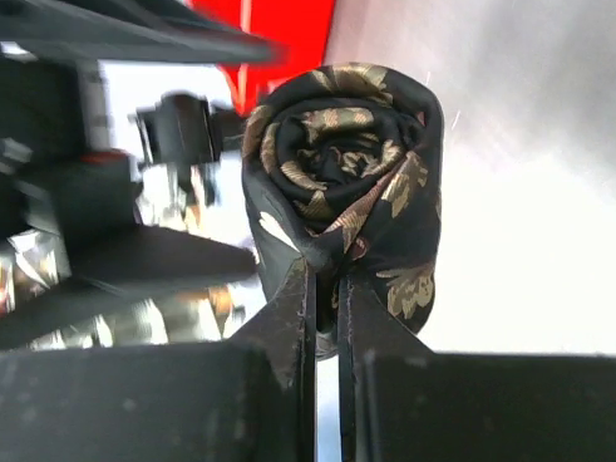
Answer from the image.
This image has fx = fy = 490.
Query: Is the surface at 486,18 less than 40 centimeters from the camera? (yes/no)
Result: Yes.
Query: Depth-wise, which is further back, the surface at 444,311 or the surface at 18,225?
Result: The surface at 444,311.
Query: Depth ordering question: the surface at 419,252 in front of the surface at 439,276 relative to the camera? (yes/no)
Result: Yes.
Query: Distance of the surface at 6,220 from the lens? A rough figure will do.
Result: 22 centimeters.
